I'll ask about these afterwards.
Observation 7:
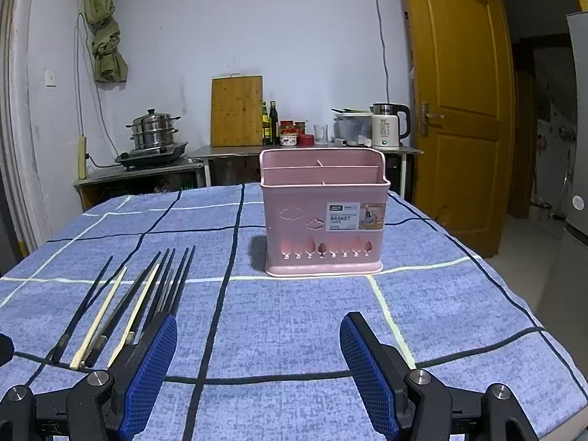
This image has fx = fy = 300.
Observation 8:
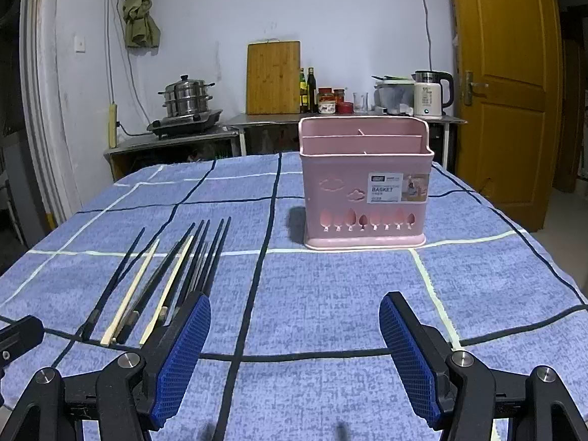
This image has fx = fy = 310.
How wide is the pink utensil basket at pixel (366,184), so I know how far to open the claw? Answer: 5.4 inches.
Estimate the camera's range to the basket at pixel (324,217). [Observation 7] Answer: 12.7 inches.
